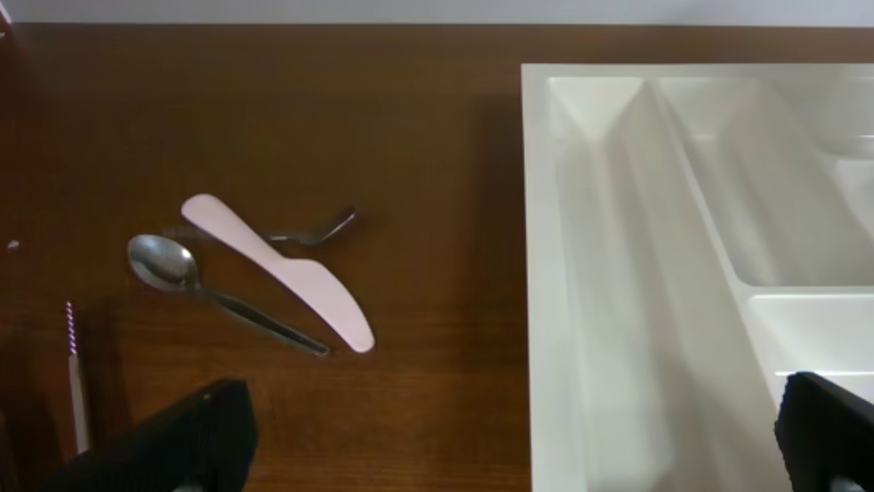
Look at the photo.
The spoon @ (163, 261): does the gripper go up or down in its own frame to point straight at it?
Down

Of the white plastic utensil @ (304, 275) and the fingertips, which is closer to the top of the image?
The white plastic utensil @ (304, 275)

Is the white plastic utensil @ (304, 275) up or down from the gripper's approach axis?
Down

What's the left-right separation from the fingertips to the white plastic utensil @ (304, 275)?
Left by 12.3 centimetres

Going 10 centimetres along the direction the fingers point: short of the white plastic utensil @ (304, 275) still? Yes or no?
Yes

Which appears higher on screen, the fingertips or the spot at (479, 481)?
The fingertips

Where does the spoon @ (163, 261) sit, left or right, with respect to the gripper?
Left

